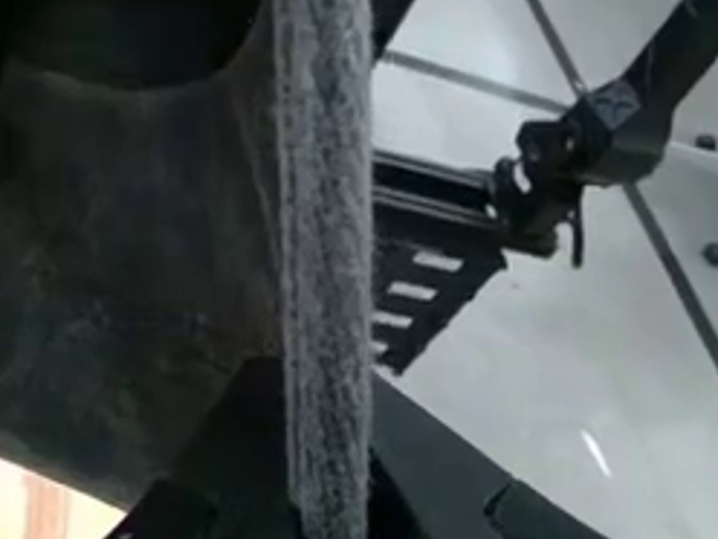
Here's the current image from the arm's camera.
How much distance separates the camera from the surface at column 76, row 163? Its depth is about 136 mm.
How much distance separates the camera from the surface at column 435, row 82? Its depth is about 2854 mm.
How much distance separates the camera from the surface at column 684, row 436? Its depth is about 2331 mm.
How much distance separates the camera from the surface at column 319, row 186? Its depth is about 71 mm.
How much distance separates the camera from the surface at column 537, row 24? Its depth is about 3464 mm.
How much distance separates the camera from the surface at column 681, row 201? Its depth is about 3072 mm.
